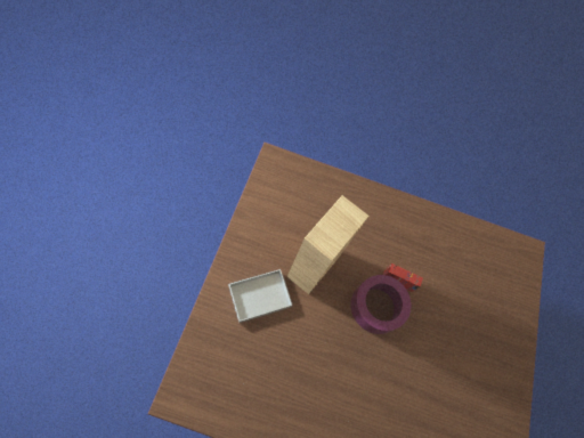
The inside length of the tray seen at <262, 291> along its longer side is 4.1 in.
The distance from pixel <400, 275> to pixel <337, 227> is 10.0 in.
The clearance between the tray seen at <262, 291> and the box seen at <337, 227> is 0.5 in.
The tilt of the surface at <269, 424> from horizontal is 0°.
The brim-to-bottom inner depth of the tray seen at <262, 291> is 0.8 in.
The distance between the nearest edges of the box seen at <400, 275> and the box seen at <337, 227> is 4.0 in.
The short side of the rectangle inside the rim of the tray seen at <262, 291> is 2.9 in.
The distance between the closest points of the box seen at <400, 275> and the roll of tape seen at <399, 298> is 0.3 in.
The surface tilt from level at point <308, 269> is 90°.
